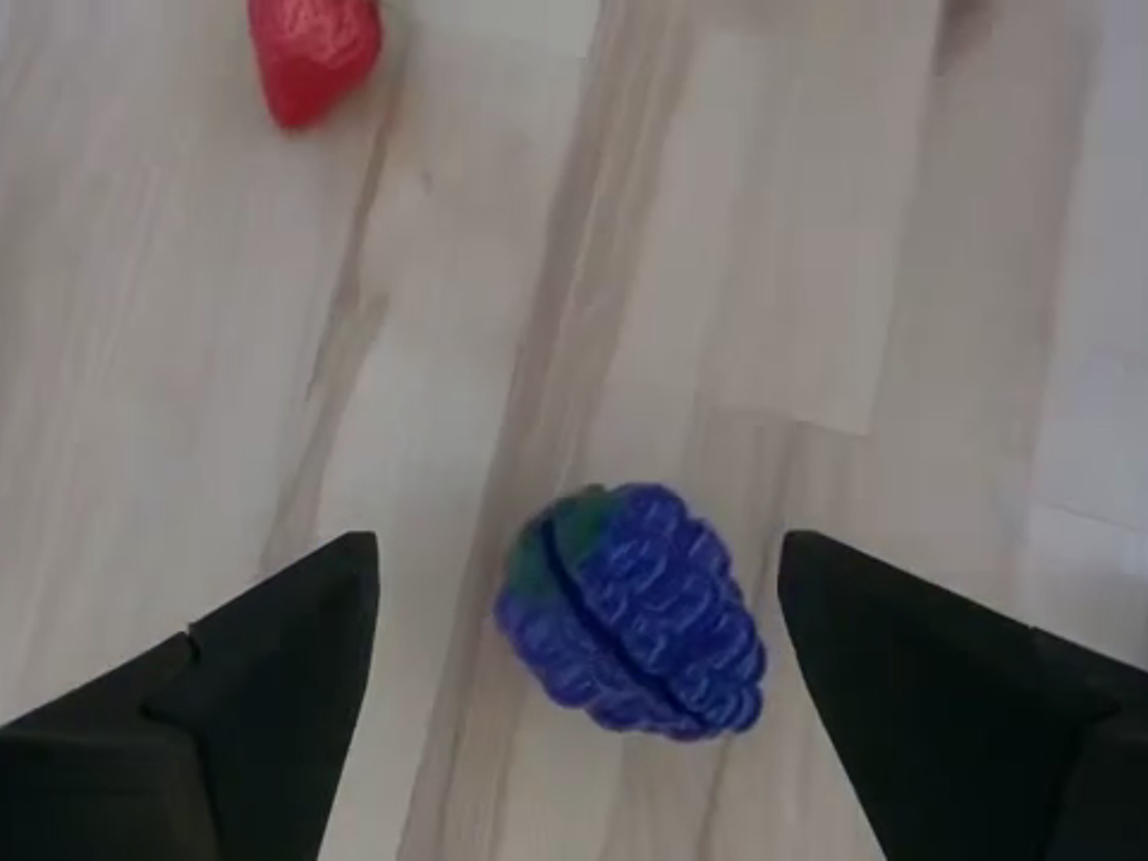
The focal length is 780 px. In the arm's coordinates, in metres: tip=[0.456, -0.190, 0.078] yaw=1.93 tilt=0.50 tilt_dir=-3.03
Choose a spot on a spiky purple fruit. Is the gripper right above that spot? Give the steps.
Spiky purple fruit: pixel (632, 613)
Spot straight below the gripper: (539, 565)
Error right in the image ~ 0.017 m
Error up in the image ~ -0.009 m
Image right, in the arm's axes = (cos(yaw), sin(yaw)) = (cos(1.93), sin(1.93)) = (-0.352, 0.936)
Image up, in the arm's axes = (-sin(yaw), cos(yaw)) = (-0.936, -0.352)
Move = error right * image right + error up * image up = 0.017 * (-0.352, 0.936) + (-0.009) * (-0.936, -0.352) = (0.002, 0.019) m
New position = tip + move = (0.456, -0.190) + (0.002, 0.019) = (0.458, -0.171) m
Distance to move = sqrt(0.002**2 + 0.019**2) = 0.019 m
Lined up (within 0.02 m)? 0.019 < 0.02, so yes
